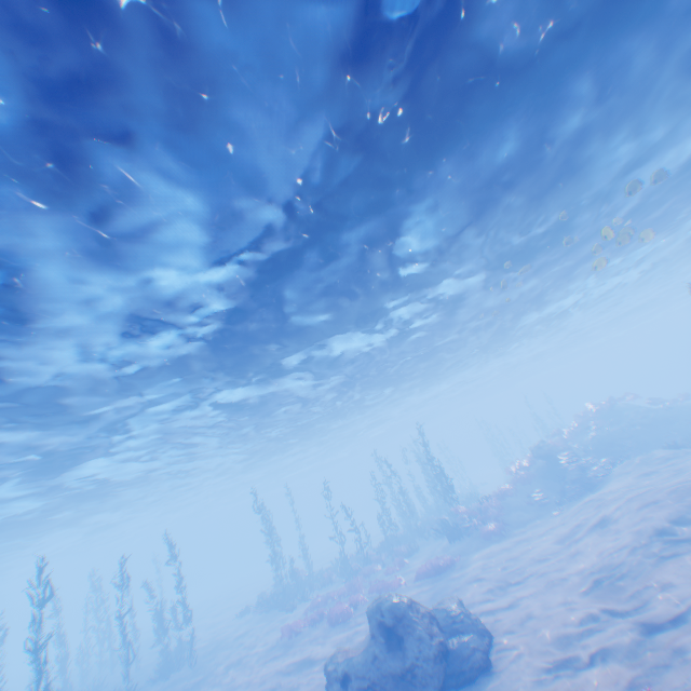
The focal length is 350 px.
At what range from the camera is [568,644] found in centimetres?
901

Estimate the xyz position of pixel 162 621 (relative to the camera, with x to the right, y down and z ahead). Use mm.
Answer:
(-11637, 17541, 21969)

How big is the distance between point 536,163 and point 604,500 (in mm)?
14963

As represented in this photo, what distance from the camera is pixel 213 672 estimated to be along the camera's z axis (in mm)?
18125

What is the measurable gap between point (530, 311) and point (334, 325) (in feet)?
62.0

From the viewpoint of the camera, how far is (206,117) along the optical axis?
6.59 metres

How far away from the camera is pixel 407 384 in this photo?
3500 centimetres

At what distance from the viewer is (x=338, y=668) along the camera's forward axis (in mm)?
10156

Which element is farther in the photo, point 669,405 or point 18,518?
point 669,405

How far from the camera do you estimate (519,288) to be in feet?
71.6

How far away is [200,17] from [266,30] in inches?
40.7

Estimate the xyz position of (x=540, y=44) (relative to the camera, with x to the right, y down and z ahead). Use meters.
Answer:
(4.40, -6.79, 7.80)

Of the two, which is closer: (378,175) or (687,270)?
(378,175)

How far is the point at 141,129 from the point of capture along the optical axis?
6367 mm

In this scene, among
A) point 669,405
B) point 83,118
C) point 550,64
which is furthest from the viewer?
point 669,405

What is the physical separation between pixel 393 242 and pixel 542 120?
17.7ft

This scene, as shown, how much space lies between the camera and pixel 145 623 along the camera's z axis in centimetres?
4750

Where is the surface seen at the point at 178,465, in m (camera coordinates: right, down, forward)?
(-14.33, 10.34, 29.69)

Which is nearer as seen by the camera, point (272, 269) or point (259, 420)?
point (272, 269)

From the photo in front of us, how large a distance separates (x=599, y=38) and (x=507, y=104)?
88.4 inches

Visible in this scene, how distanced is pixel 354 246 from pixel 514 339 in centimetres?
2844

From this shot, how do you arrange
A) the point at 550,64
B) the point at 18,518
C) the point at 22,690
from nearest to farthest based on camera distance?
the point at 550,64, the point at 18,518, the point at 22,690

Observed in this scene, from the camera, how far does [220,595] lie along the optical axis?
44.2 m
